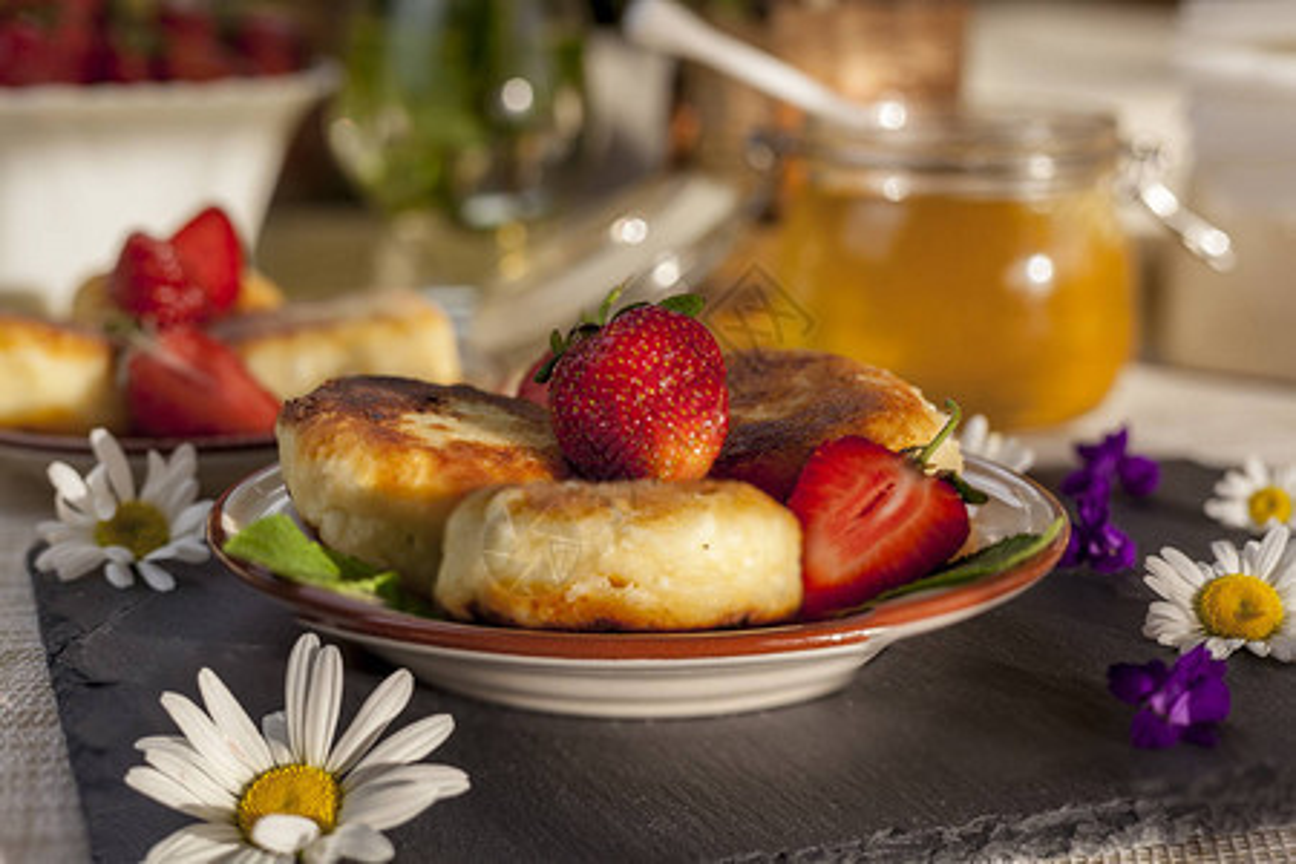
Question: For this photo, is the white ceramic plate seen at (652, 655) or the glass jar of honey closer to the camera? Answer in a sentence.
Answer: Checking the white ceramic plate seen at (652, 655) against the glass jar of honey, the one with less depth is the white ceramic plate.

Question: Give the depth of the fried cheese pancake seen at (620, 557) relative to the camera. Answer in a sentence.
Answer: By my estimate, the fried cheese pancake seen at (620, 557) is 20.0 inches from the camera.

Question: Estimate the distance that separates the white ceramic plate seen at (652, 655) and the glass jar of honey seen at (969, 257). Answer in a sentence.
Answer: A string stretched from the white ceramic plate seen at (652, 655) to the glass jar of honey seen at (969, 257) would measure 12.4 inches.

Question: Compute the depth of the spot at pixel (637, 341) in camera coordinates. Answer in a sentence.
Answer: The estimated depth of the spot at pixel (637, 341) from the camera is 21.5 inches.

Question: Estimate the camera's range to the green leaf seen at (974, 565). Answer in a sentence.
Answer: Looking through the camera, the green leaf seen at (974, 565) is about 20.8 inches away.

Question: Pick the farther one: the spot at pixel (246, 649) or the spot at pixel (21, 168). Answer in a sentence.
Answer: Of the pair the spot at pixel (246, 649) and the spot at pixel (21, 168), the one farther out is the spot at pixel (21, 168).

